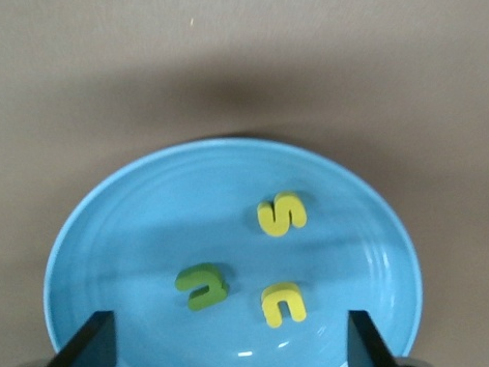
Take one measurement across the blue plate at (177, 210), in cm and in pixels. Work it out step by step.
True size: about 18.7 cm
Edge pixels: (46, 275), (420, 275)
Apparent size = 420 - 46 = 374 px
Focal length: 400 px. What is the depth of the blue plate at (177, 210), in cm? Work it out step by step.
Depth = focal length * true size / apparent size = 400 * 18.7 / 374 = 20.0 cm
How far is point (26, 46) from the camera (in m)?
0.188
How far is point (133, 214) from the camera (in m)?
0.209
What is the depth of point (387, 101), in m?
0.201
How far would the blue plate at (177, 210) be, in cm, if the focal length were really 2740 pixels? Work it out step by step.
Depth = focal length * true size / apparent size = 2740 * 18.7 / 374 = 137.0 cm
